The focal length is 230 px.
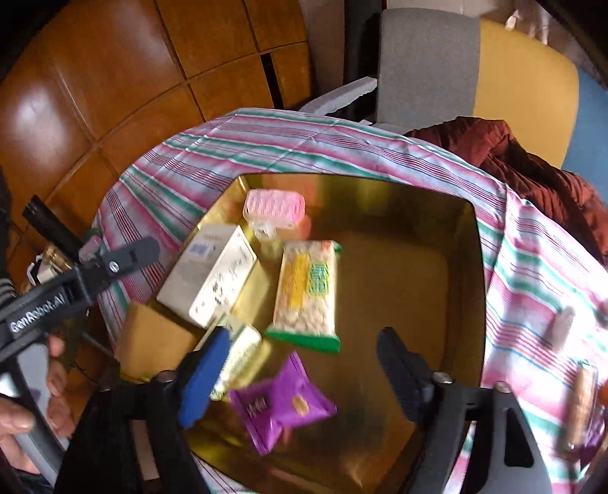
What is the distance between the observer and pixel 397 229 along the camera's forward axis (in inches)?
9.21

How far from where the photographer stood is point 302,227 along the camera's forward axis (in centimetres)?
26.1

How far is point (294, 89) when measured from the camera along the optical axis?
36.05 inches

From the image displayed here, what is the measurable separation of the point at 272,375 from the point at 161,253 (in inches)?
9.41

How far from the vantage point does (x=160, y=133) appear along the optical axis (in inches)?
23.54

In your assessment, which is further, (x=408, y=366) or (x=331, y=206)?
(x=331, y=206)

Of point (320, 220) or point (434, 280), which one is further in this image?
point (320, 220)

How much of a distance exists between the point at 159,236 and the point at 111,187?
0.473 metres

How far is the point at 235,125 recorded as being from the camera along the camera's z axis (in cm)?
50.0

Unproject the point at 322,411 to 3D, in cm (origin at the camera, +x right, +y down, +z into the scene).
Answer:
(1.3, 9.7, 13.4)

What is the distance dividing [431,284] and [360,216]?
0.109 m

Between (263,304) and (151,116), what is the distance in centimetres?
77.6

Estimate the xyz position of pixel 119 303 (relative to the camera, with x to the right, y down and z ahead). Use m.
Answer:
(-0.267, 0.054, 0.259)

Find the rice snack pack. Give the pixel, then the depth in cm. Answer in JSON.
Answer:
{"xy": [308, 289], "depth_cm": 19.4}

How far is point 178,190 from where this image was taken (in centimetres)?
38.0

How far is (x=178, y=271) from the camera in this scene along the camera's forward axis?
0.635 ft

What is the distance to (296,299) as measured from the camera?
0.624 feet

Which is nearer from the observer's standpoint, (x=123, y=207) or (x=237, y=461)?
(x=237, y=461)

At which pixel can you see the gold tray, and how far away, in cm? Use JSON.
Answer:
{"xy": [467, 289], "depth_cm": 16.2}
